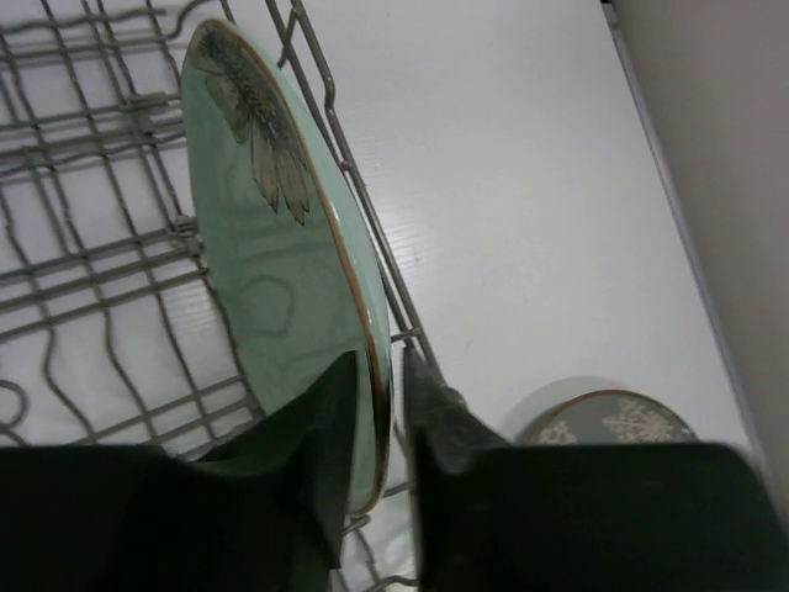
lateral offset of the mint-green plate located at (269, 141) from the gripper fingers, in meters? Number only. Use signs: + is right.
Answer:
-0.039
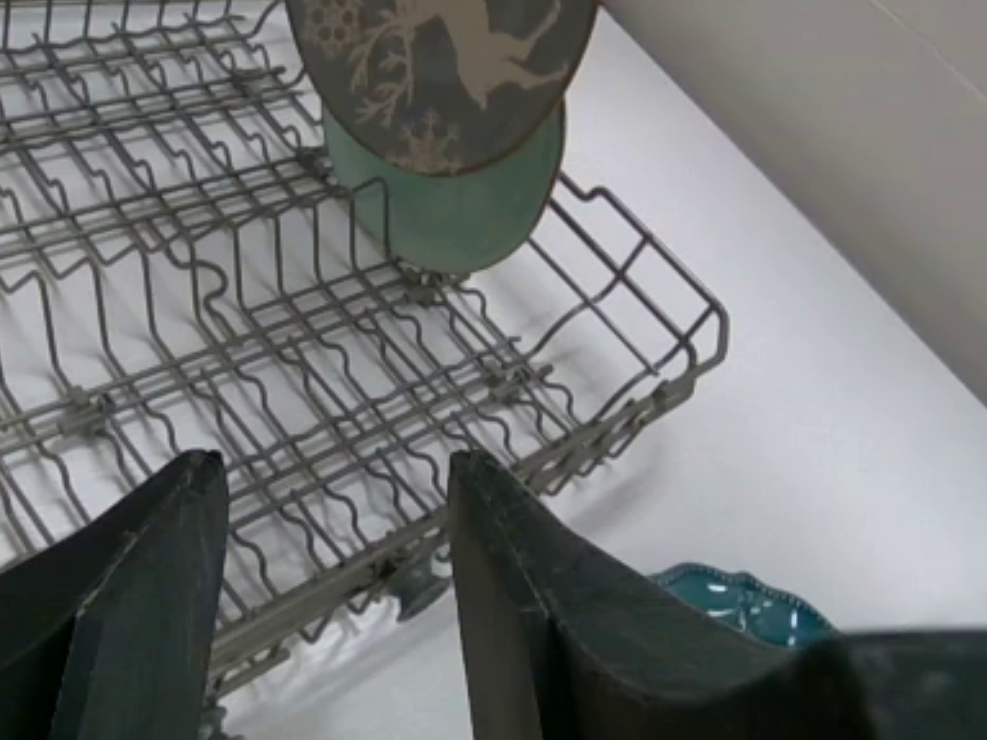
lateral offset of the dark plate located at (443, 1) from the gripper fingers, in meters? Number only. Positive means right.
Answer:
+0.041
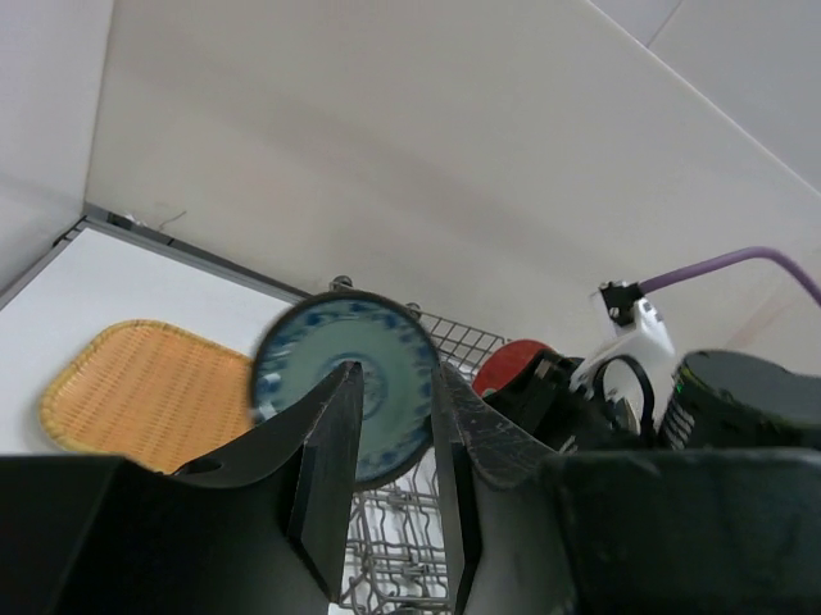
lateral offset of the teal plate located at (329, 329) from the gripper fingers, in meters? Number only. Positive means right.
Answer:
-0.058
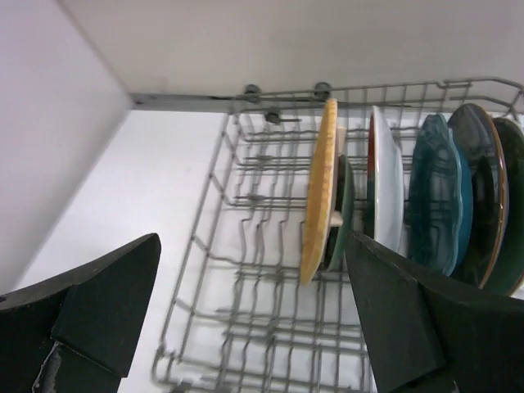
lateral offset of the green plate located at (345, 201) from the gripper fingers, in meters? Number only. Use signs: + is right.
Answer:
+0.088
